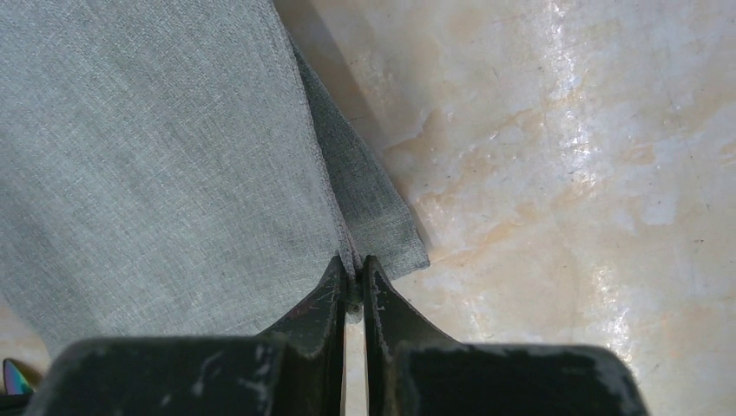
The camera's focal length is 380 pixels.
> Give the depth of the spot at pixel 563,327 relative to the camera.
The depth is 18.9 centimeters.
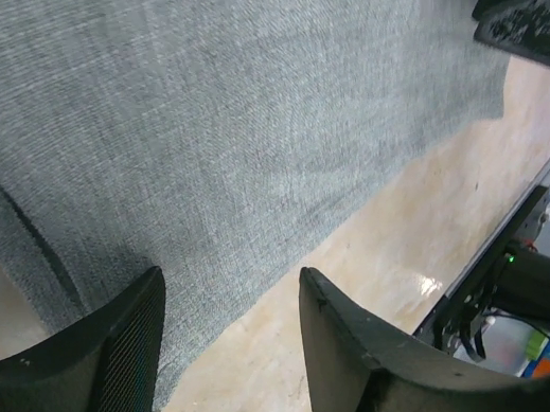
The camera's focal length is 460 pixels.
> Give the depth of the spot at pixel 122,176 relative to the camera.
The depth is 12.5 centimeters.
